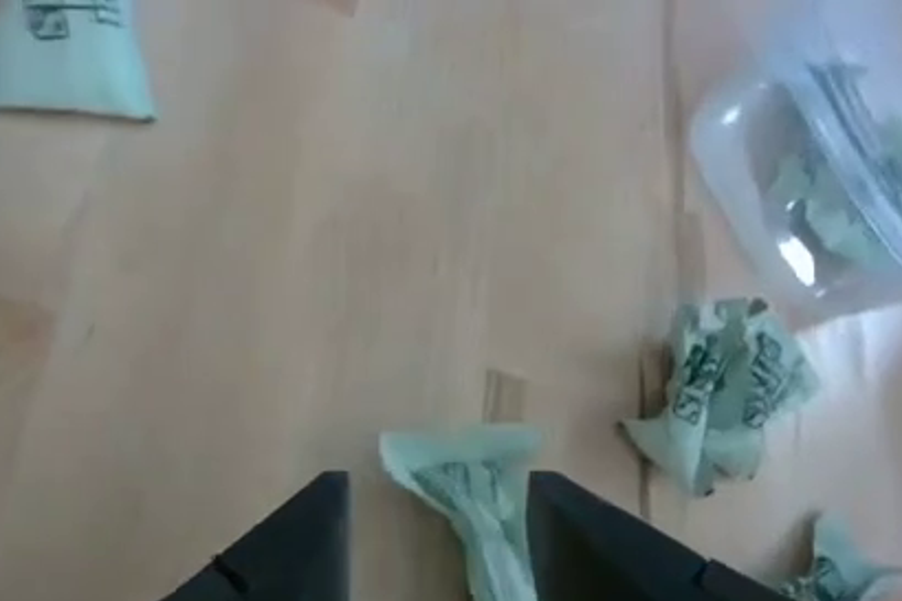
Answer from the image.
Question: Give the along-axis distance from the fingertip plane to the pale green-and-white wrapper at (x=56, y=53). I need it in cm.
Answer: about 5.3 cm

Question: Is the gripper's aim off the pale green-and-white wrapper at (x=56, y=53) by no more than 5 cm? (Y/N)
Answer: N

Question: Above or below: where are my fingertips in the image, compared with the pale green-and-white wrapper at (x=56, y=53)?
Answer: below

